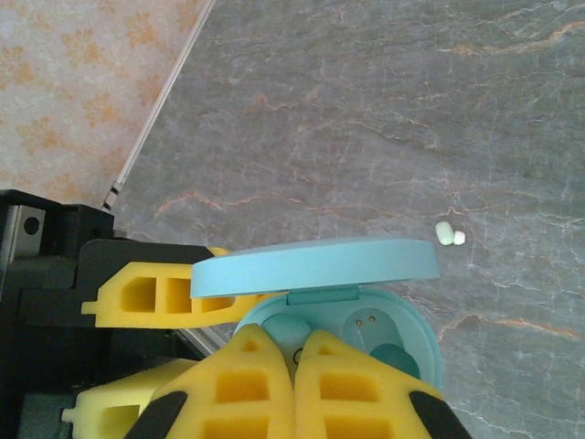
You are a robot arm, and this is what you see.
**Question:** What's the range from the camera to the point at (282,36), in centimetres? Return JSON.
**Answer:** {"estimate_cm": 46.3}

**Question:** please estimate depth for the point at (152,358)
In centimetres, please. Return JSON.
**Answer:** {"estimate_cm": 14.6}

**Question:** What's the depth to the point at (203,253), in centimetres? Return JSON.
**Answer:** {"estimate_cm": 11.4}

**Question:** distance camera the point at (248,215)
In centimetres, please. Return JSON.
**Answer:** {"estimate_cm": 43.6}

**Question:** Find the distance between the point at (160,33) and the point at (282,36). In centimetres, please. Return JSON.
**Answer:** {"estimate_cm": 25.0}

**Question:** I want to know how far the point at (418,257) is from the camera. In centimetres, please. Return JSON.
**Answer:** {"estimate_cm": 7.4}

**Question:** I'm wondering how far the point at (405,272) is from the point at (152,358). In centimetres, please. Return JSON.
**Answer:** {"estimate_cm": 12.0}

**Question:** How much distance separates the camera from the point at (405,272), in centimetres? Return JSON.
**Answer:** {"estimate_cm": 7.1}

